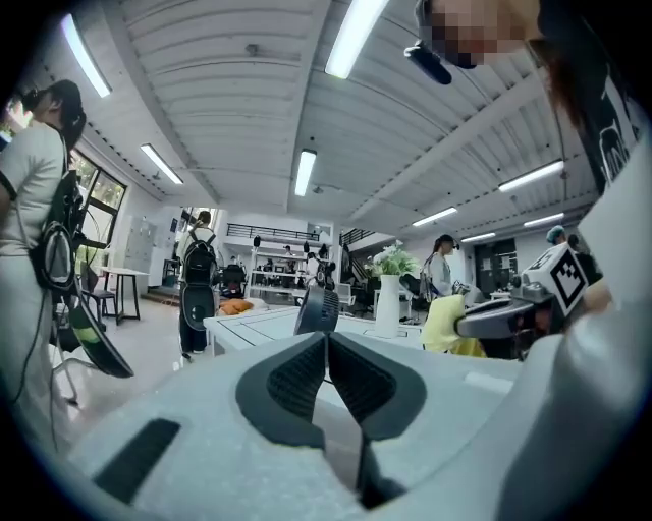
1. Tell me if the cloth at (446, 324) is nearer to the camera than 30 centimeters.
Yes.
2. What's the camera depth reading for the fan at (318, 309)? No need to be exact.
33 centimeters.
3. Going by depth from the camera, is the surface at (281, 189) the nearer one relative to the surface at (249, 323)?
No.
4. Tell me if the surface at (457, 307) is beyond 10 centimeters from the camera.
Yes.
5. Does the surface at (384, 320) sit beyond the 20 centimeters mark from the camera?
Yes.
